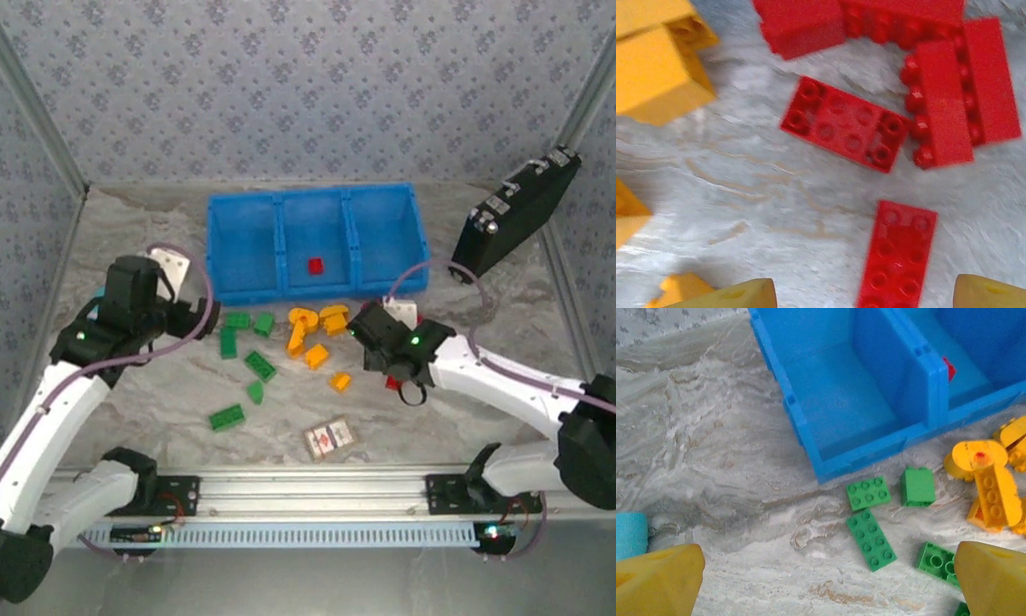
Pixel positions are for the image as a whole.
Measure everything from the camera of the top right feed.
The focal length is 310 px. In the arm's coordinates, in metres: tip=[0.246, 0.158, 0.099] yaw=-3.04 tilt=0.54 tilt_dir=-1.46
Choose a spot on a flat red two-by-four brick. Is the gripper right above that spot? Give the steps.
Flat red two-by-four brick: pixel (894, 263)
Where the gripper would land: (866, 256)
Offset right in the image ≈ 0.015 m
Offset up in the image ≈ -0.005 m
Image right, in the arm's axes = (cos(yaw), sin(yaw)) = (cos(-3.04), sin(-3.04)) = (-0.995, -0.101)
Image up, in the arm's axes = (-sin(yaw), cos(yaw)) = (0.101, -0.995)
Move = offset right · image right + offset up · image up = 0.015 · (-0.995, -0.101) + (-0.005) · (0.101, -0.995) = (-0.015, 0.003) m
Goal = tip + move = (0.246, 0.158) + (-0.015, 0.003) = (0.231, 0.161) m
Distance to move = √((-0.015)² + 0.003²) = 0.015 m
Lined up (within 0.02 m)? 0.015 < 0.02, so yes
